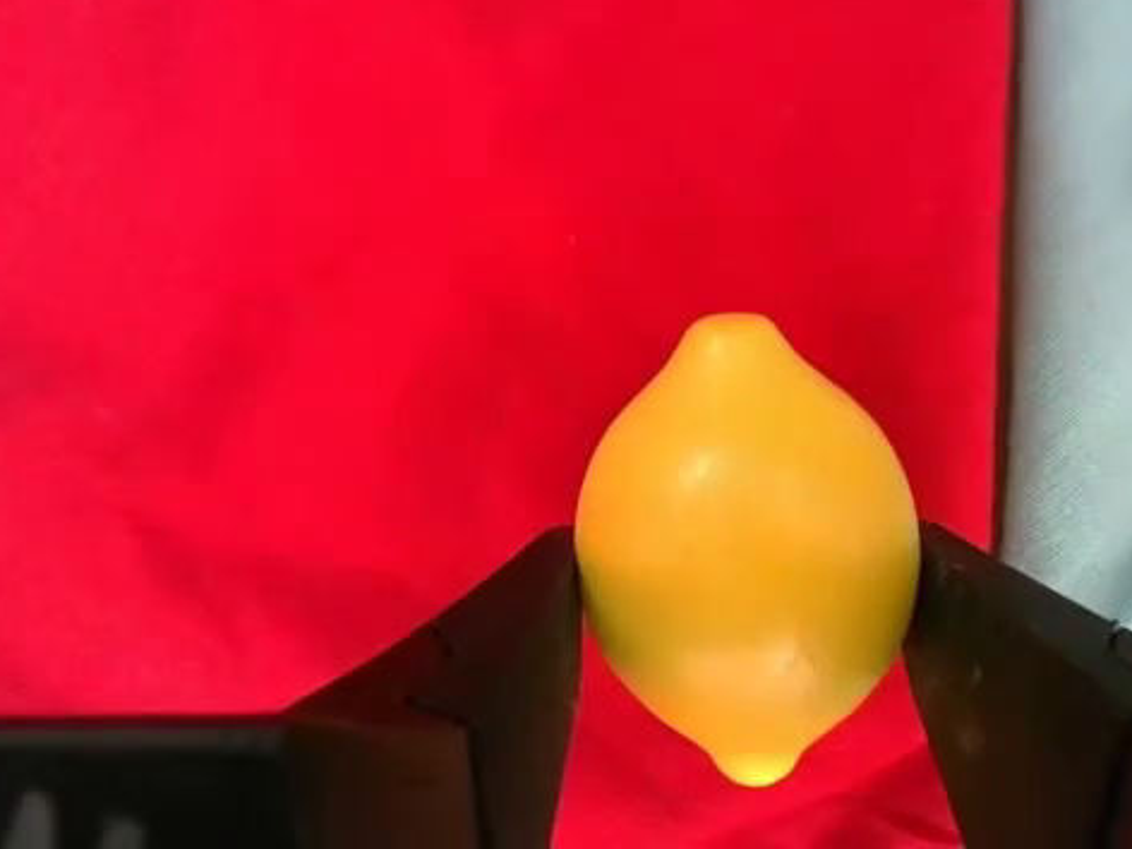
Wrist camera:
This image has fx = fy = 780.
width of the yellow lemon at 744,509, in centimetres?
A gripper closing on the yellow lemon at 744,509 needs an opening of about 4.3 cm.
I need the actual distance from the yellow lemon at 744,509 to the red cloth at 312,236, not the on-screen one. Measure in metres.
In the real scene, the yellow lemon at 744,509 and the red cloth at 312,236 are separated by 0.070 m, point to point.
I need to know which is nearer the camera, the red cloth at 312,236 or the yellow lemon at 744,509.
Checking the red cloth at 312,236 against the yellow lemon at 744,509, the one with less depth is the yellow lemon.
